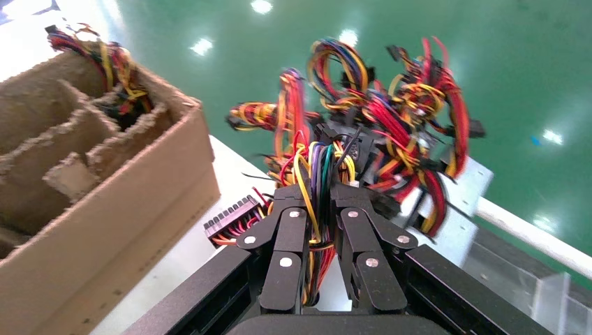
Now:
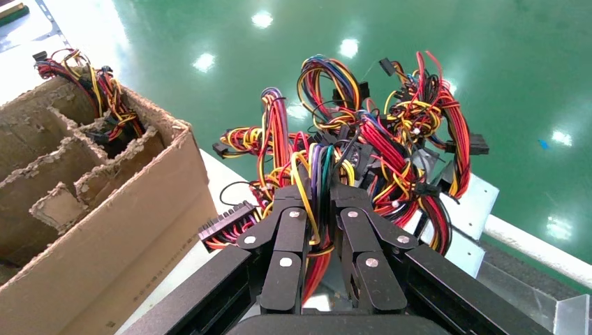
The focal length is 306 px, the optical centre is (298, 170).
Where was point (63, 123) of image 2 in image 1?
[74, 96]
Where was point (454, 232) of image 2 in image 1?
[450, 208]
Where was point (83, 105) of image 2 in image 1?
[92, 80]
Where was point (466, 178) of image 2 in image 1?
[464, 159]
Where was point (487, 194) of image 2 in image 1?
[482, 176]
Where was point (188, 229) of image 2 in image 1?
[194, 205]
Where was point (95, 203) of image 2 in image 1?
[107, 174]
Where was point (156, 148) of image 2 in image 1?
[165, 124]
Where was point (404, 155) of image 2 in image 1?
[409, 132]
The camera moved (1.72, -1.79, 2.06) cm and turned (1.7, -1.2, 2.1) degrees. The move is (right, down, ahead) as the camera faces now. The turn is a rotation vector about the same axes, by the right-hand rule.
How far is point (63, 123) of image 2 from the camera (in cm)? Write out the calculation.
Same point in image 1: (74, 96)
Lens distortion: small
With the camera's turn undone = (74, 96) rotated by (-1.7, 1.2, -2.1) degrees = (83, 115)
Parallax in x = 83 - 63 = 20 px
Pixels from centre = 83 - 298 = -215 px
Depth = (focal length × move right - pixels from centre × move ahead) / parallax = (306 × 1.72 - (-215) × 2.06) / 20 = (526.32 - (-442.9)) / 20 = 969.22 / 20 = 48.5 cm
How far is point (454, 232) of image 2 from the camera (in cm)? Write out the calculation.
Same point in image 1: (450, 208)
Lens distortion: small
With the camera's turn undone = (450, 208) rotated by (-1.7, 1.2, -2.1) degrees = (460, 212)
Parallax in y = 212 - 232 = -20 px
Pixels from centre = 212 - 170 = 42 px
Depth = (focal length × move down - pixels from centre × move ahead) / parallax = (306 × (-1.79) - 42 × 2.06) / (-20) = (-547.74 - 86.52) / (-20) = -634.26 / (-20) = 31.7 cm
